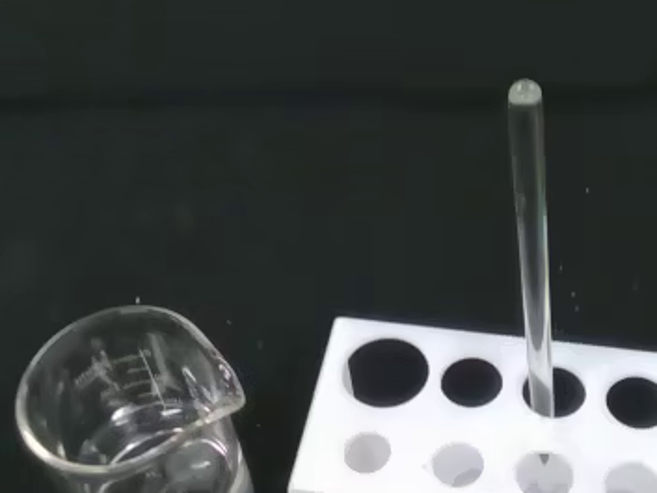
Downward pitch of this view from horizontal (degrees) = 50°
